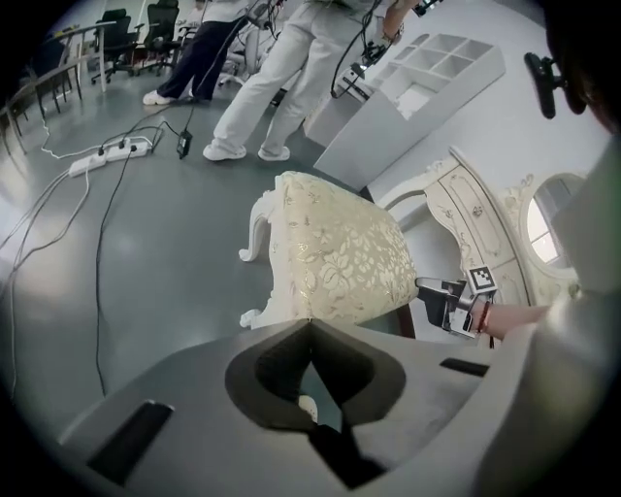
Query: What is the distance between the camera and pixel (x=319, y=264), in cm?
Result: 16.7 cm
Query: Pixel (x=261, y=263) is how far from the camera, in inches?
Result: 22.0 in
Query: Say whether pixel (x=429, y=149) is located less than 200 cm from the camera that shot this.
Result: Yes
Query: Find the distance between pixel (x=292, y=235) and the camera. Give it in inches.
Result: 7.1 in
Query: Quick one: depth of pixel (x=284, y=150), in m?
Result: 0.918 m
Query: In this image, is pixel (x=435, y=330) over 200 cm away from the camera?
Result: No
